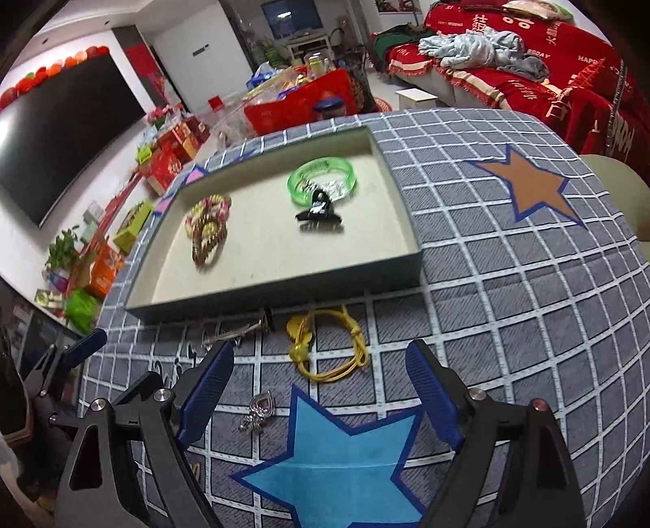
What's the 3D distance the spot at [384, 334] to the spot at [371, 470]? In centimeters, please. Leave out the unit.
9.1
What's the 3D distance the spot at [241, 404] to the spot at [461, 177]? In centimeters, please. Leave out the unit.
29.8
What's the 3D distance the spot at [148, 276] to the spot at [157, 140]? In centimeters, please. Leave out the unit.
252.6
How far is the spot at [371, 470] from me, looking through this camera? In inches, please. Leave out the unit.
4.5
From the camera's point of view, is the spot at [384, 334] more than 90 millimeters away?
Yes.
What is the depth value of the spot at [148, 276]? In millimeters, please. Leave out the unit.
255
